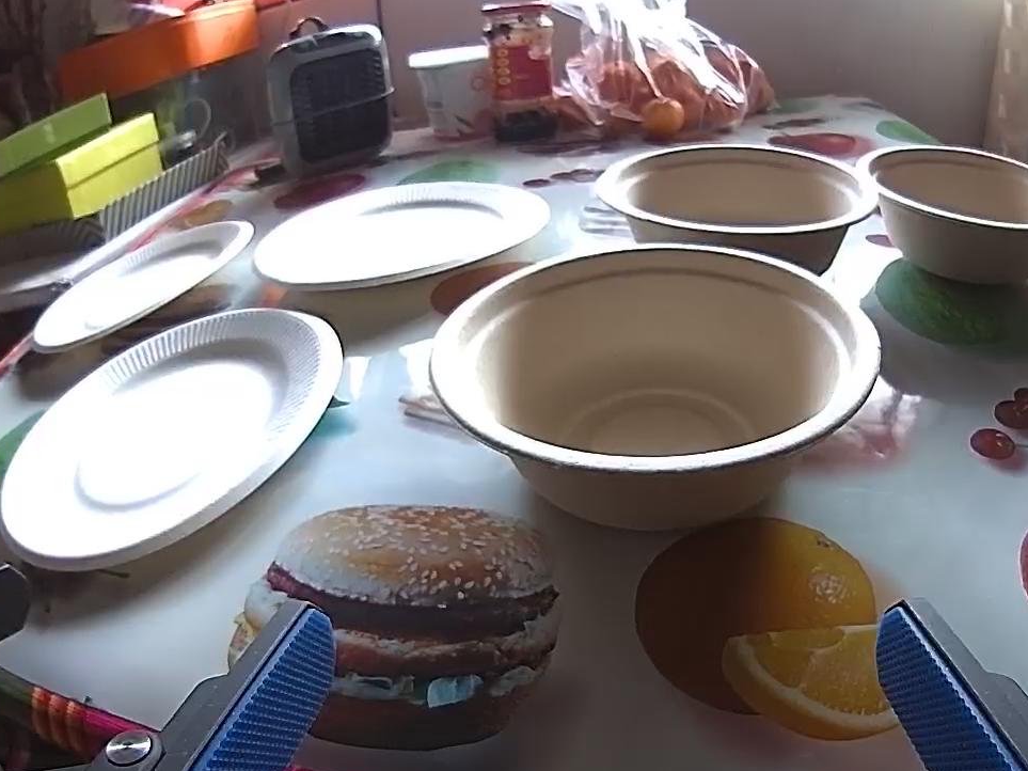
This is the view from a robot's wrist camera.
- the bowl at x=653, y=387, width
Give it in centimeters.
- About 11.5 cm, judging by the image.
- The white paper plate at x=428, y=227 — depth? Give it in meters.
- Estimated at 0.393 m.
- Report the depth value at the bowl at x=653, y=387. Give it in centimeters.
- Somewhere near 24.2 cm.
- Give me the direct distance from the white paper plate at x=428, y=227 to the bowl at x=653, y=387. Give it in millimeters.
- Around 225 mm, point to point.
